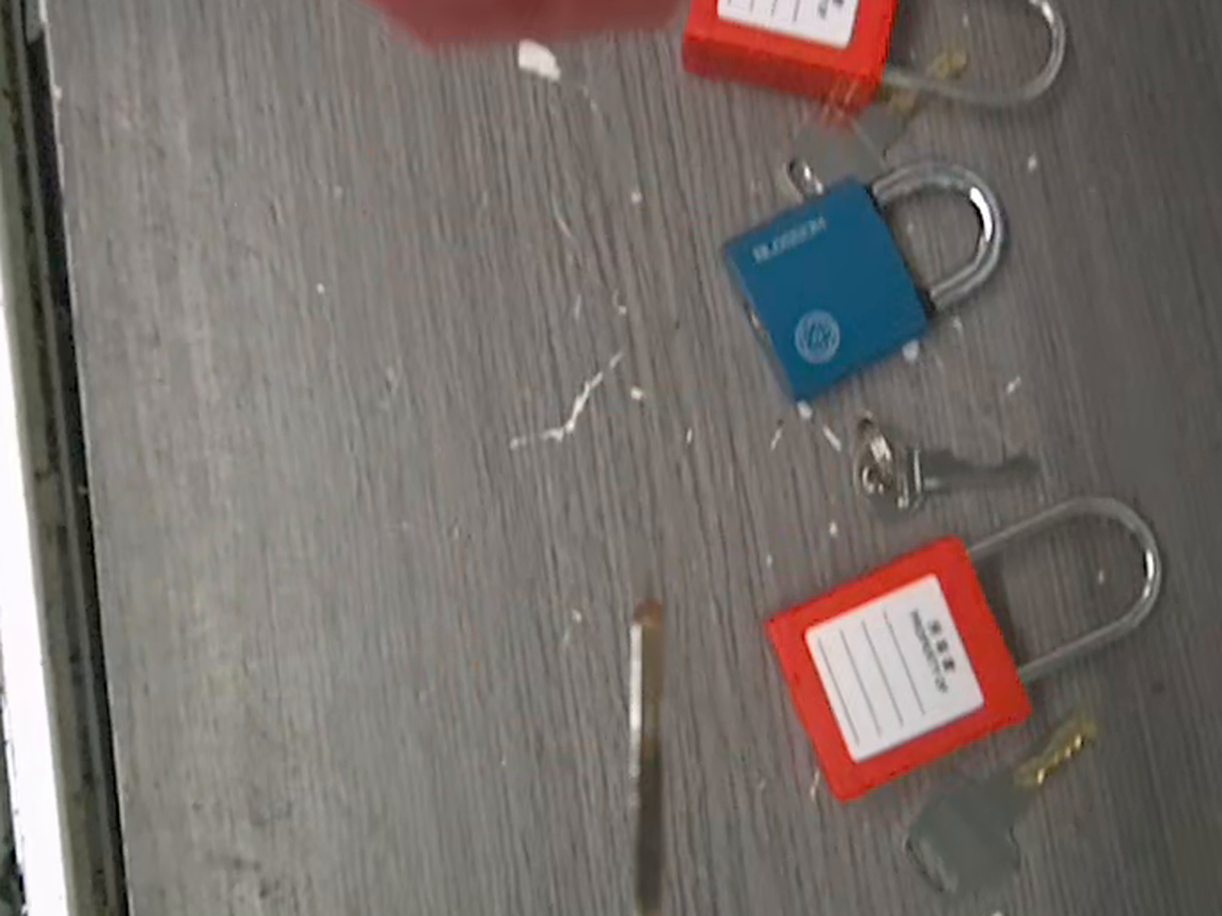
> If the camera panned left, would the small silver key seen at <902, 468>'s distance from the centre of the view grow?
yes
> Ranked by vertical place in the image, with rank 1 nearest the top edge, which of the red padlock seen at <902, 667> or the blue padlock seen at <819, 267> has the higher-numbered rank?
the red padlock
